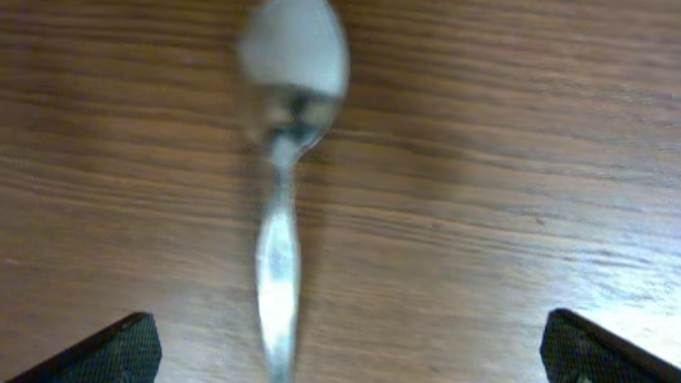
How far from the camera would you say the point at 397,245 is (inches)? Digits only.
5
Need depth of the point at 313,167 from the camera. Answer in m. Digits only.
0.12
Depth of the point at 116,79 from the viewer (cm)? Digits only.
12
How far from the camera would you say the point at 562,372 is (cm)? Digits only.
9
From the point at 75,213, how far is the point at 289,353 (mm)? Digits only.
86
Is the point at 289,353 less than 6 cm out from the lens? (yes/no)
no
